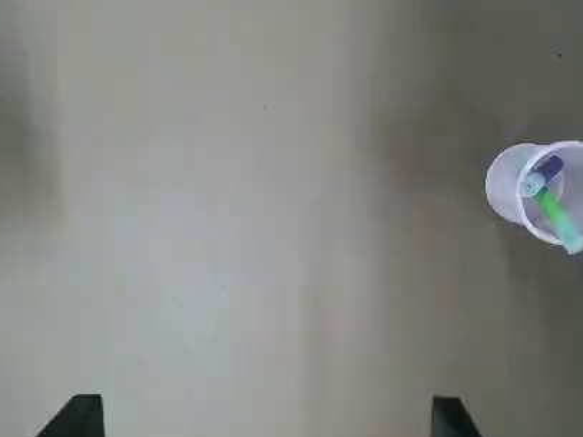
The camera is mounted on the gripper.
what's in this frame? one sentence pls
A pale cup holding a green marker and a blue one sits at the right edge of a mostly empty grey-beige surface, with two dark gripper tips showing at the bottom.

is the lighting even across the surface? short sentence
No, it's brighter toward the left-center with soft shadows on the right and at the left edge.

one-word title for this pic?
Cup

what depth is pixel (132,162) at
57.4 cm

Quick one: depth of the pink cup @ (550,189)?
53.9 cm

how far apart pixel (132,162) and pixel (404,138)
28.0 cm

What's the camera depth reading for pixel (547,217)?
49.1 cm

